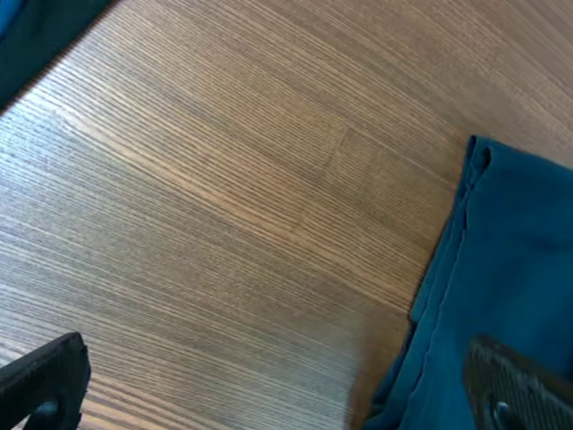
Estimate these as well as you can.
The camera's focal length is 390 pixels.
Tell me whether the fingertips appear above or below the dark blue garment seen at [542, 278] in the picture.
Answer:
below
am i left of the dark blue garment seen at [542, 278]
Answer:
yes
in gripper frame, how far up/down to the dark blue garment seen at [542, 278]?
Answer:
down by 12.0 cm
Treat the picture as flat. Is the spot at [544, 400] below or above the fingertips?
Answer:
below
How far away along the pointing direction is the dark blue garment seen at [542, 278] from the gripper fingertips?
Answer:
20.0 cm
